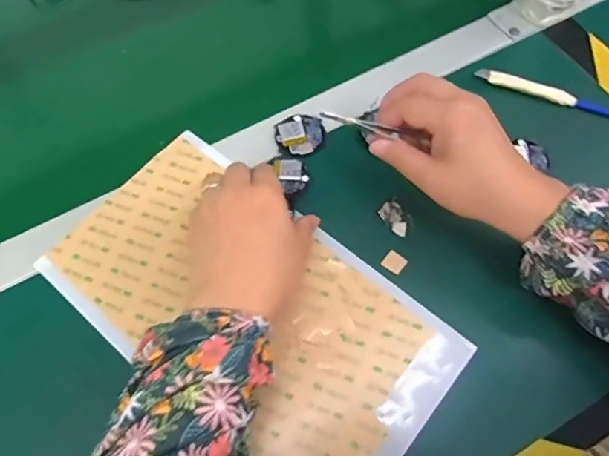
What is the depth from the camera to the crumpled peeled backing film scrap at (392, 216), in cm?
40.3
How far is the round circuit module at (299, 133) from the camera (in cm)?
43.6
